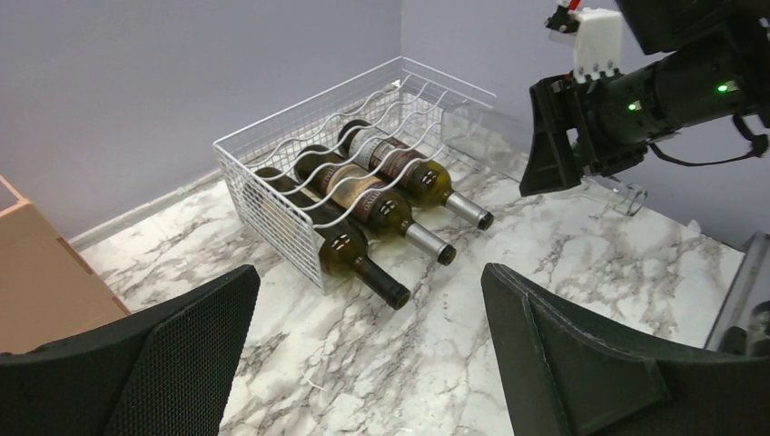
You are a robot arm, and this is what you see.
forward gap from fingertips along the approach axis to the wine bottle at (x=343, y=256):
204 mm
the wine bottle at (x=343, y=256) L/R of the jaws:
left
